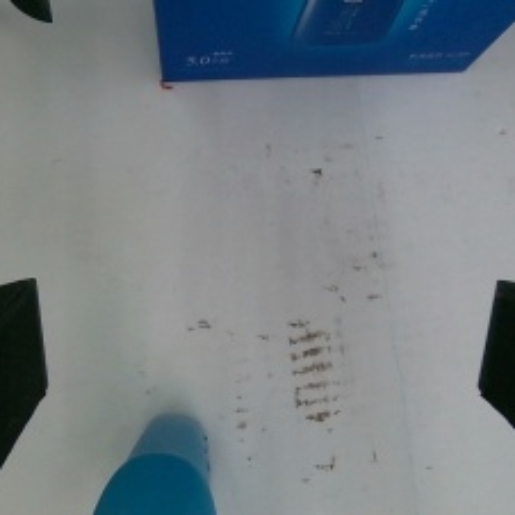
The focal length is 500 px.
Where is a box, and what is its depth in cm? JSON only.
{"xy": [229, 39], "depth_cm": 33.6}
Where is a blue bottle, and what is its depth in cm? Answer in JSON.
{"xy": [153, 509], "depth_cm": 18.3}
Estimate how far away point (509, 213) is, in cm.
38.0
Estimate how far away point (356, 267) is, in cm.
36.7
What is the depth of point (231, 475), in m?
0.340
